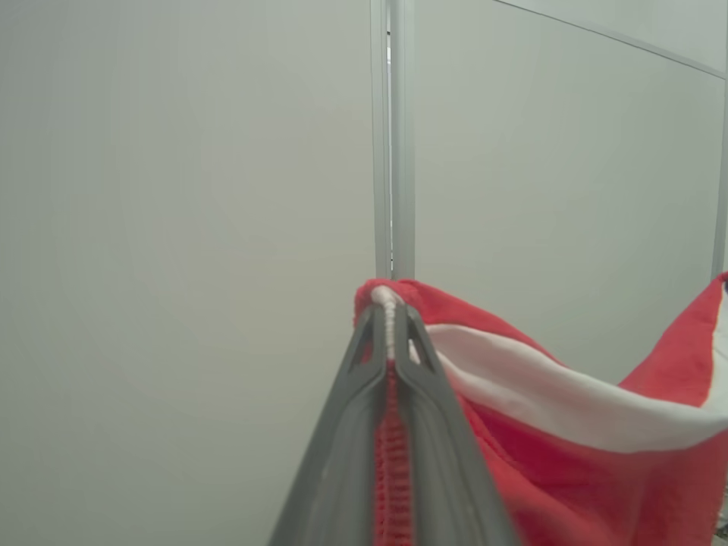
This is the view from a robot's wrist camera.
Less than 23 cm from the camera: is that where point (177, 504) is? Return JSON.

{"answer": false}

